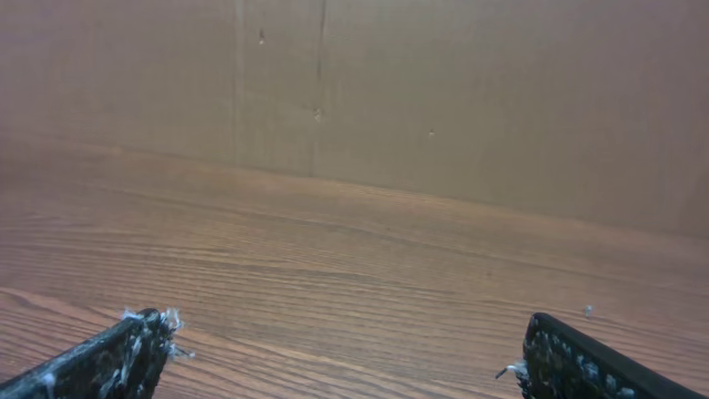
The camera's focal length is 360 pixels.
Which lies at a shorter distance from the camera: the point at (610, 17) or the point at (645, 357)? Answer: the point at (645, 357)
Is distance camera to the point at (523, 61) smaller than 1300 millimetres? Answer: yep
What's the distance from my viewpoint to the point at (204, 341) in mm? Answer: 307 millimetres
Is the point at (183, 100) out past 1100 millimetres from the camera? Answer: nope
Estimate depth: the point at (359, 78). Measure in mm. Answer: 572 millimetres
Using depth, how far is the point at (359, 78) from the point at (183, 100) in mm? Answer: 319 millimetres
